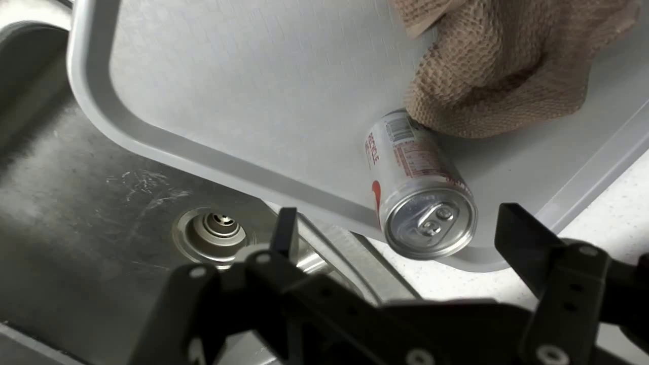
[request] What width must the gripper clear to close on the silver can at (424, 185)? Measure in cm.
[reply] 5.1 centimetres.
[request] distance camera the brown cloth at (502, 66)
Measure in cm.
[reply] 22.6 centimetres.
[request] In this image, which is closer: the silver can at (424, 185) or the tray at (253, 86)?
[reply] The silver can.
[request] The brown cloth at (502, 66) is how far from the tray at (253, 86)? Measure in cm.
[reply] 16.7 centimetres.
